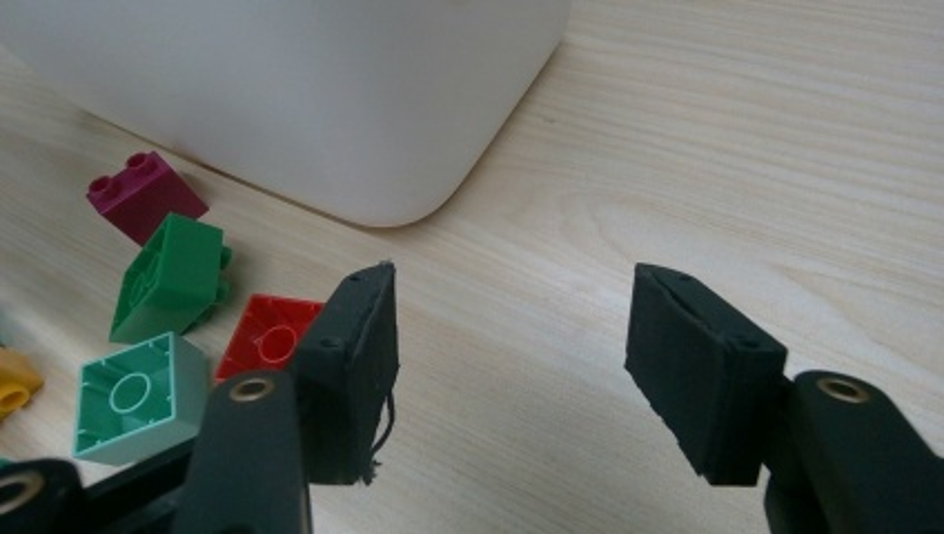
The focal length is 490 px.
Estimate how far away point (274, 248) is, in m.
0.205
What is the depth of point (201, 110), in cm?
17.5
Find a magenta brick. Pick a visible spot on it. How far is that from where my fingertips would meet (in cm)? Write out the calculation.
Where the fingertips would meet: pixel (509, 294), depth ~ 11.2 cm
Magenta brick: pixel (145, 194), depth ~ 19.6 cm
Forward = object depth - fingertip depth = 19.6 - 11.2 = 8.4 cm
Right of the fingertips ~ -14.1 cm
Down from the fingertips ~ -3.6 cm
Total distance = sqrt(forward**2 + right**2 + down**2) = sqrt(8.4**2 + (-14.1)**2 + (-3.6)**2) = 16.8 cm
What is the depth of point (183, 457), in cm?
6.3
